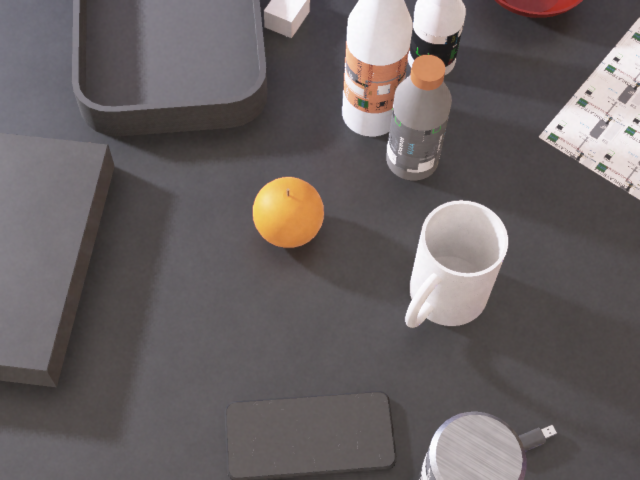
(1) the mug at pixel (460, 250) further than 200 centimetres from cam
Solution: No.
(2) What's the distance to the block at pixel (286, 15) from the camera position? Reply in plain English.
Solution: The depth is 106.9 centimetres.
(3) Can you tell how far the bottle at pixel (419, 120) is from the camera? Reply in plain English.
Solution: 91.2 centimetres or so.
(4) Is point (18, 16) nearer to the point the photo was taken from than point (77, 183)?
Solution: No.
(5) distance camera point (488, 346)
Reply in plain English.
Solution: Close to 91.5 centimetres.
(6) Please report the distance between the lens and point (481, 155). Reply in plain English.
Solution: Depth: 101.7 centimetres.
(7) How far is it from point (18, 16) over to the bottle at pixel (419, 120)? Reply in plain English.
Solution: It comes to 48.2 centimetres.
